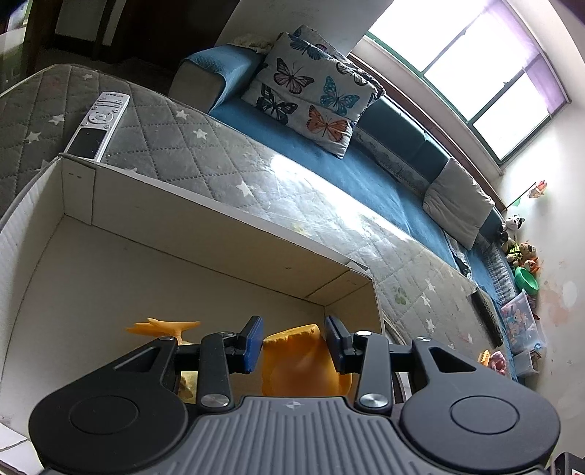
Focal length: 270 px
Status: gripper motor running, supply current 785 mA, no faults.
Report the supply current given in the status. 785 mA
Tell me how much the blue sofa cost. I can't tell what the sofa cost from a photo.
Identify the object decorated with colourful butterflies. A cushion
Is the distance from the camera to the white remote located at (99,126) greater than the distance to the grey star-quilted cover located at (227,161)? No.
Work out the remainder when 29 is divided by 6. The remainder is 5, since 6 times 4 is 24 and 29 minus 24 is 5.
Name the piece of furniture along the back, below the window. A blue sofa
